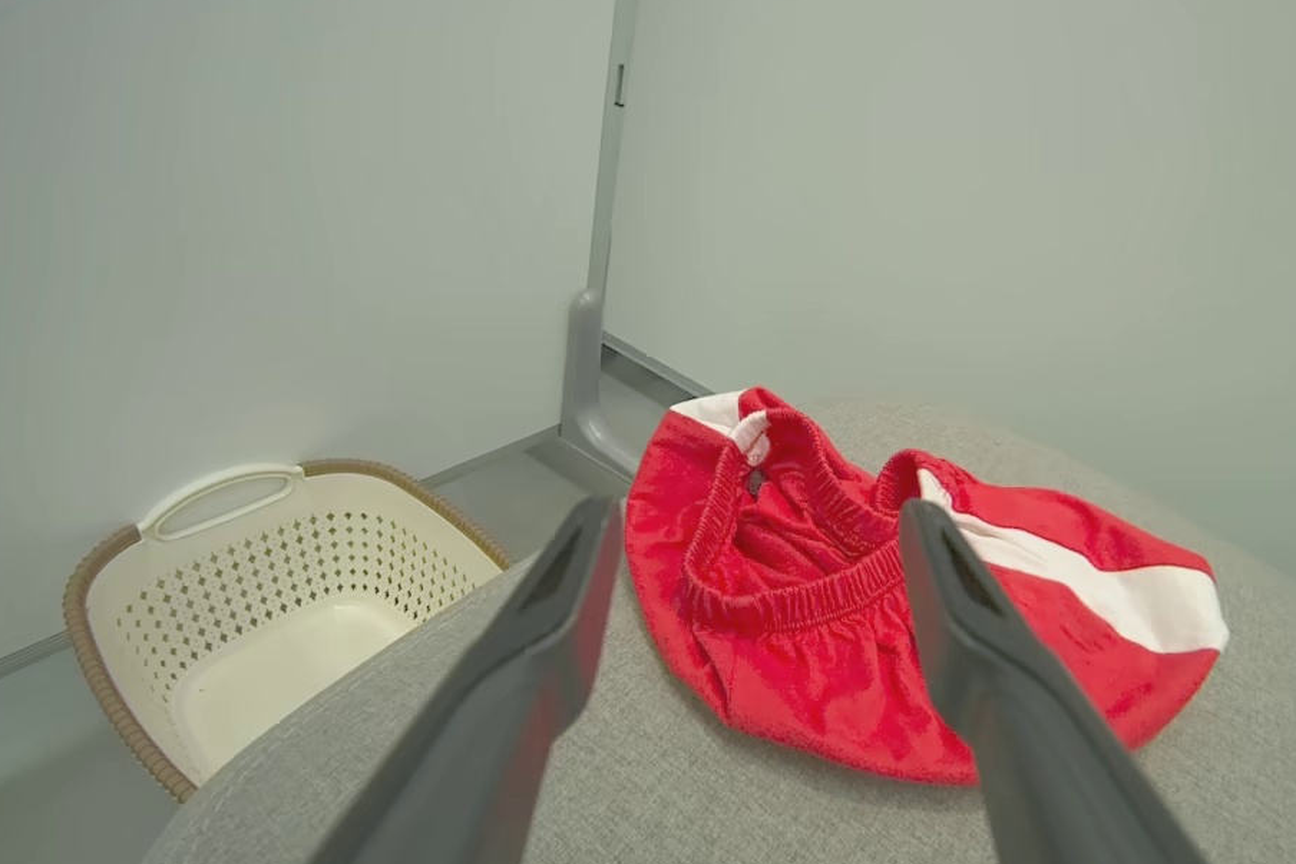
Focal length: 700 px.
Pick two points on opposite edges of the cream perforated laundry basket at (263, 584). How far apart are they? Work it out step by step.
Actual span: about 25.7 cm
Endpoints: (100, 703), (410, 478)
Span in the image = sqrt((410 - 100)^2 + (703 - 478)^2) = 383 px
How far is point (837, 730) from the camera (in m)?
0.228
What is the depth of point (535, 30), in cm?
53.3
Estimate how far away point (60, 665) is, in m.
0.506
